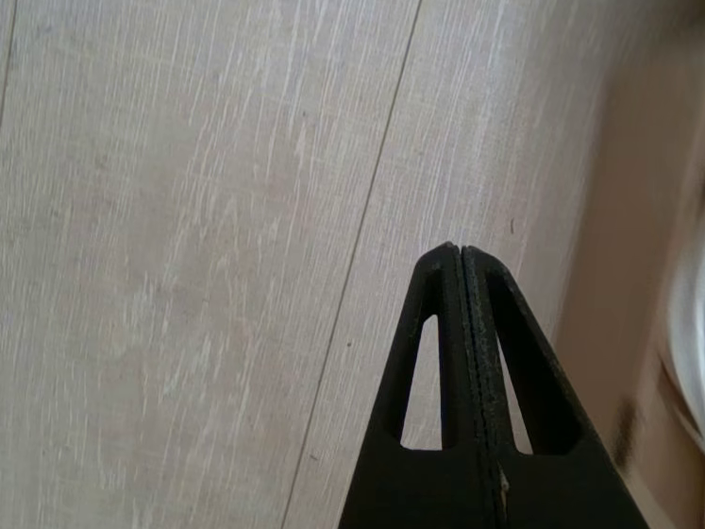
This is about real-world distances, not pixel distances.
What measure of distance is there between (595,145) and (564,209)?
39mm

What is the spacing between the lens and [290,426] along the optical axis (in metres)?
0.375

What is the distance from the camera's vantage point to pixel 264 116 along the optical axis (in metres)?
0.350

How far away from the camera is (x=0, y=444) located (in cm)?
38.9

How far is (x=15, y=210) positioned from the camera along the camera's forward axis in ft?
1.191

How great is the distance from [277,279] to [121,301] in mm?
93

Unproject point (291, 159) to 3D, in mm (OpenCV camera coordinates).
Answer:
(-34, -59, 353)

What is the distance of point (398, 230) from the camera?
13.97 inches

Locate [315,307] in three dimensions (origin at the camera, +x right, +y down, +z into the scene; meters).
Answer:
(-0.021, 0.025, 0.363)

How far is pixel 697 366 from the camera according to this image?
276 mm

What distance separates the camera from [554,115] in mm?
342

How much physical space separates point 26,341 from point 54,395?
36 mm

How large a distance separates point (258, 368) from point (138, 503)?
119mm

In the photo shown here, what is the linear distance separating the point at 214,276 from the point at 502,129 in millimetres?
185

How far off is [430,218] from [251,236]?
103 millimetres

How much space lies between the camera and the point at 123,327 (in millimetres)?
372

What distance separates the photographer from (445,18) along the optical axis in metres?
0.341

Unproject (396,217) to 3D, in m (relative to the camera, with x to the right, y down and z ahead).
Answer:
(0.026, -0.027, 0.354)
